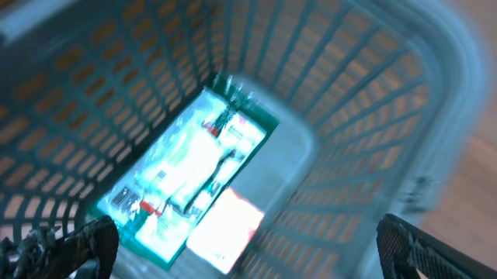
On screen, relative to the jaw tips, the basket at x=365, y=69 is higher.
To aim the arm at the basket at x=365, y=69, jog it 5.1 in right and 0.8 in up.
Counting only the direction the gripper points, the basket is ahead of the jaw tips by 8.5 in.
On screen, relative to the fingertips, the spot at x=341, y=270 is lower.
